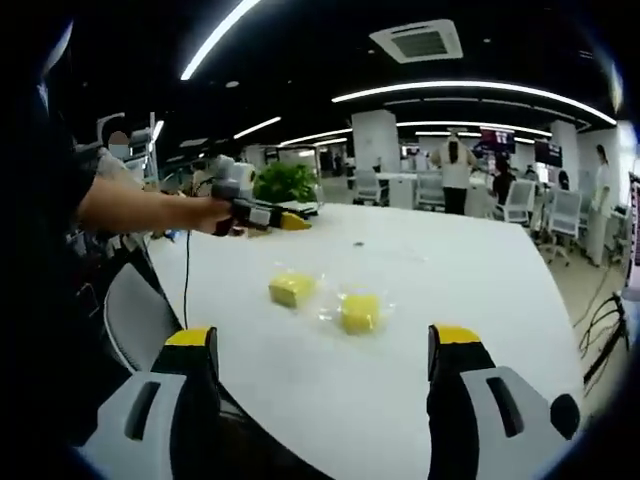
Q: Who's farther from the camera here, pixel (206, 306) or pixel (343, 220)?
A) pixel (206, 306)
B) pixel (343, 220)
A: B
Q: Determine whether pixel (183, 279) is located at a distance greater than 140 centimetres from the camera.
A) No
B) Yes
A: A
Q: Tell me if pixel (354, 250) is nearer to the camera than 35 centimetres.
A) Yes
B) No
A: B
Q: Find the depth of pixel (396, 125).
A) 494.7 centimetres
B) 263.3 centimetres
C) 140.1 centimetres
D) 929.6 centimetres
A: A
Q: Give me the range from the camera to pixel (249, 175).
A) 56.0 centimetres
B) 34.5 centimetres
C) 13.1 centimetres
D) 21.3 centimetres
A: B
